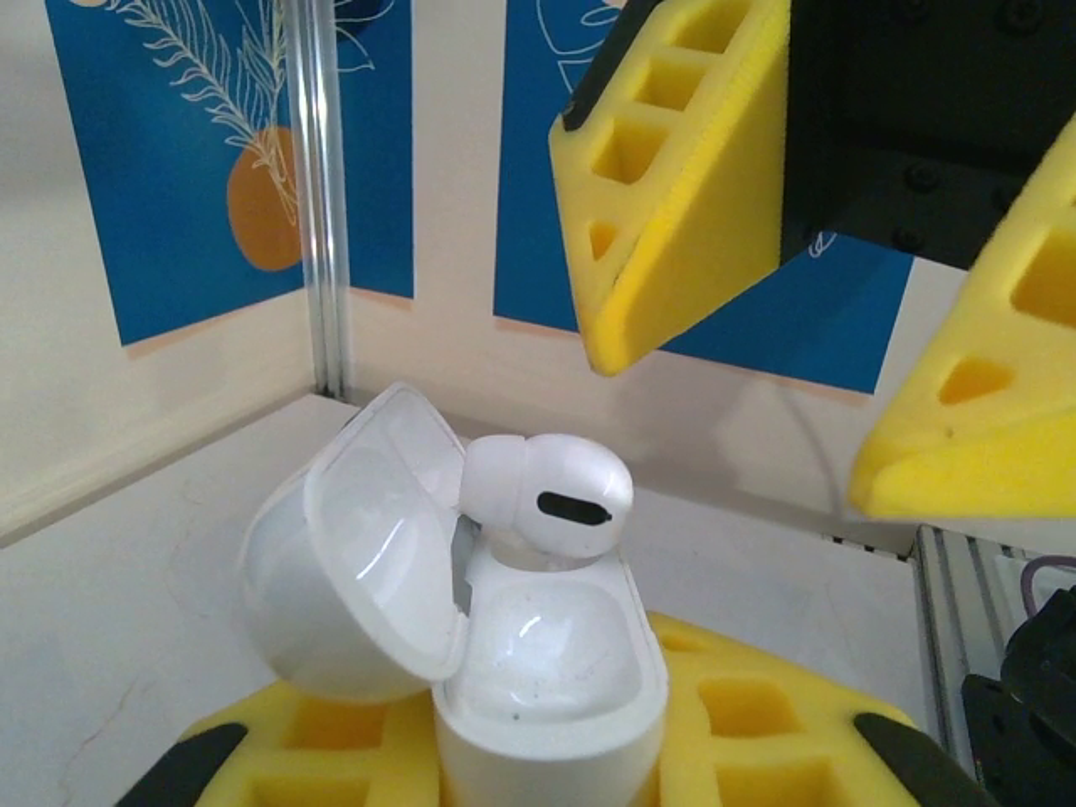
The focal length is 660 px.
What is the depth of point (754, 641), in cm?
50.4
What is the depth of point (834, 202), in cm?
14.0
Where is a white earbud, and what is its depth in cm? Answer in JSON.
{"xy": [559, 488], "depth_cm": 7.8}
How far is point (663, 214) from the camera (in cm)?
9.4
